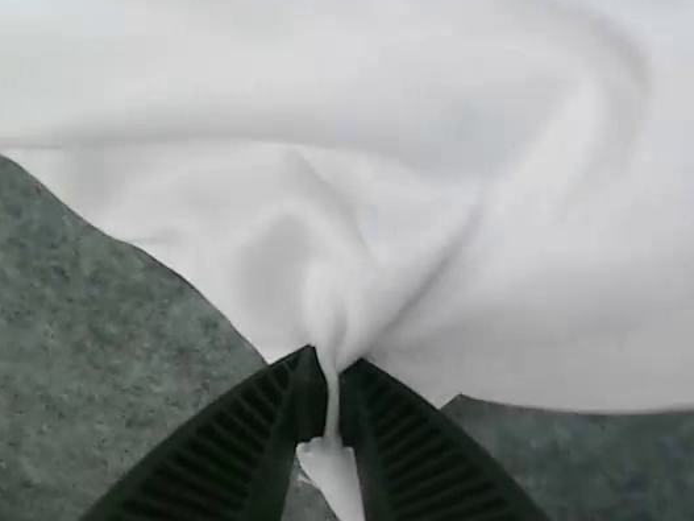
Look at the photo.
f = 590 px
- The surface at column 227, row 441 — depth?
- Around 9.8 cm
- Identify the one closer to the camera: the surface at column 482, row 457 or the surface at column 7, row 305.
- The surface at column 482, row 457
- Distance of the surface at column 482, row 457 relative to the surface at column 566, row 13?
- Around 7.1 cm
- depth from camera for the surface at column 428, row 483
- Around 8.9 cm
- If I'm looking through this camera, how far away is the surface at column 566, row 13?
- Around 9.2 cm
